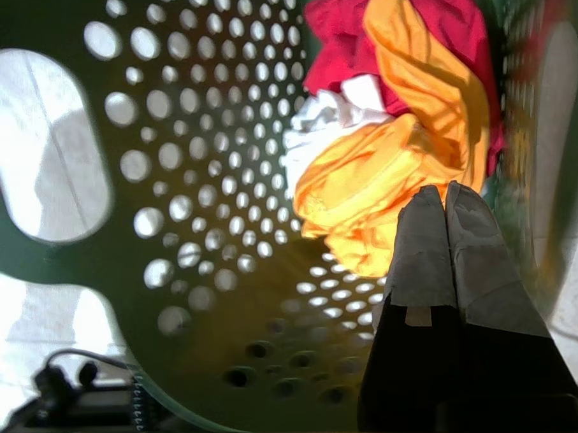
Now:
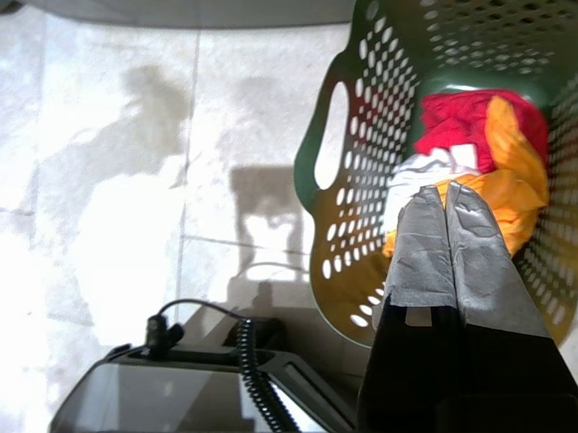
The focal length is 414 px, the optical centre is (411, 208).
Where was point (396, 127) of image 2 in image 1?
[273, 62]
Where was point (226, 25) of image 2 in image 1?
out of view
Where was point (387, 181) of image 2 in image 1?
[284, 143]
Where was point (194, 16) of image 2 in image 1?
out of view
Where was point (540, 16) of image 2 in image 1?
out of view
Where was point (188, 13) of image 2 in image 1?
out of view
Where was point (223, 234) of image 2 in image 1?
hidden
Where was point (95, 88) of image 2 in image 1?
out of view
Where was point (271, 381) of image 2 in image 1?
out of view
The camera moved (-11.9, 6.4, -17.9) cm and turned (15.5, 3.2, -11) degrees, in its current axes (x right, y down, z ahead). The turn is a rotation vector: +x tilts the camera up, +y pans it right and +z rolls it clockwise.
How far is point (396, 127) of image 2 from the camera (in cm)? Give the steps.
Same point in image 1: (273, 62)
Lens distortion: small
Corrected for the turn = (273, 62) rotated by (-15.5, -3.2, 11) degrees = (275, 153)
Shift in x = 275 − 396 = -121 px
Pixels from centre = 275 − 411 = -136 px
Depth = (focal length × move right − pixels from centre × move ahead) ÷ shift = (414 × (-11.9) − (-136) × (-17.9)) ÷ (-121) = (-4926.6 − 2434.4) ÷ (-121) = -7361 ÷ (-121) = 60.8 cm
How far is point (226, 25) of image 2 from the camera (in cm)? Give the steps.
Same point in image 1: out of view, so can't triangulate
Estimated depth ≈ 71.3 cm
